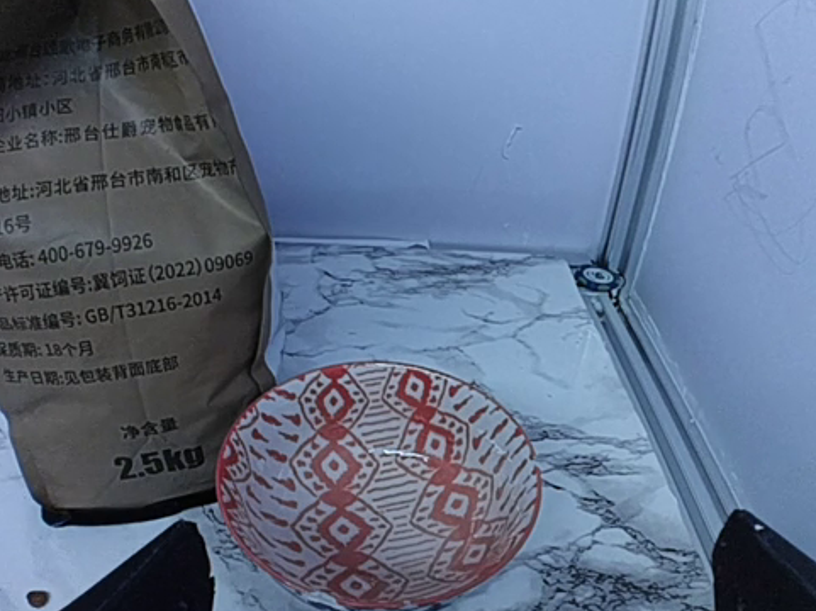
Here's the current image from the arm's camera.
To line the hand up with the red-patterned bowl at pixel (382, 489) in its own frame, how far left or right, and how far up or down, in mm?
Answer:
left 34, down 110
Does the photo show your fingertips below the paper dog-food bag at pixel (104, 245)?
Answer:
yes
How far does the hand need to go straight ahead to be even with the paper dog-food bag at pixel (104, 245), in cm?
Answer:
9.4
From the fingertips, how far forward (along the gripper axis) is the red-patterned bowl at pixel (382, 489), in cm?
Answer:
11.7
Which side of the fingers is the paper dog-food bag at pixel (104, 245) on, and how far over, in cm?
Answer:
left 11.7
